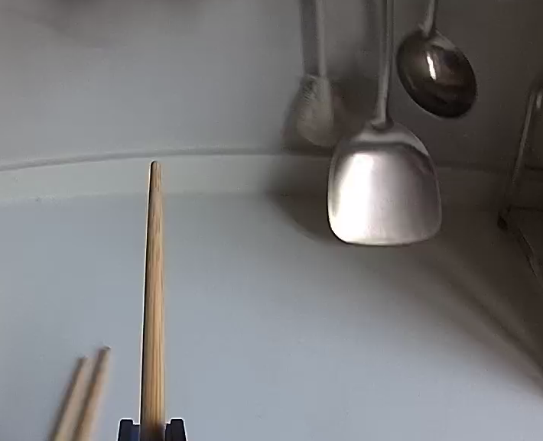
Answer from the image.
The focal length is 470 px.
**Tell me the distance from the viewpoint to the point at (55, 436).**
about 232 mm

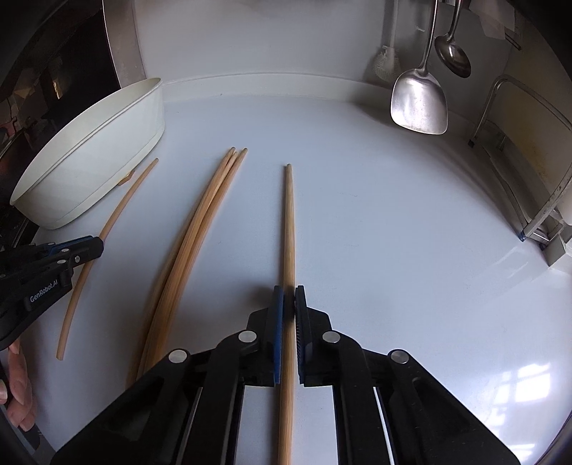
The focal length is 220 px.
**Tell me the distance from the viewpoint to the point at (262, 415).**
about 89 mm

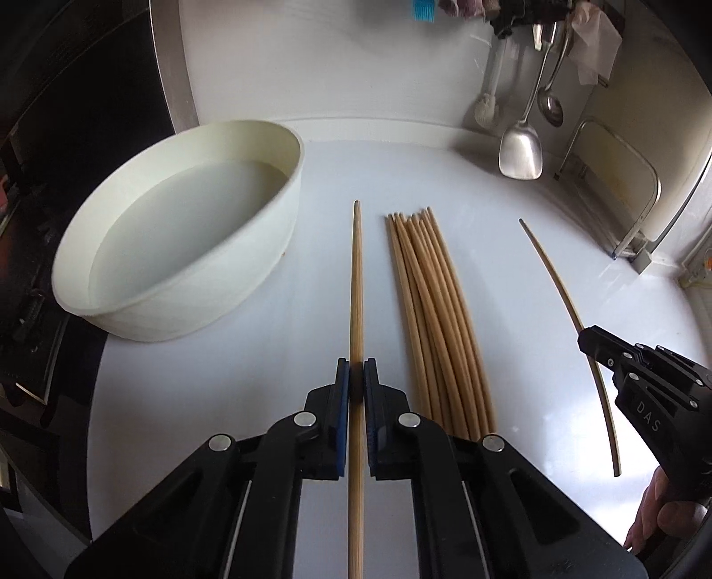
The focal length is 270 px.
**Tell me the distance from the viewpoint to the point at (421, 277).**
about 228 mm

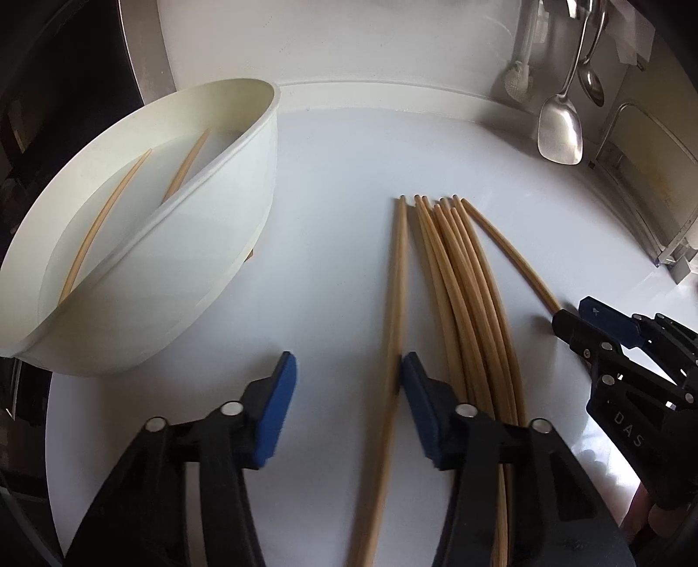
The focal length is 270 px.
**Tell me the distance from the viewpoint to the point at (354, 489).**
about 96 mm

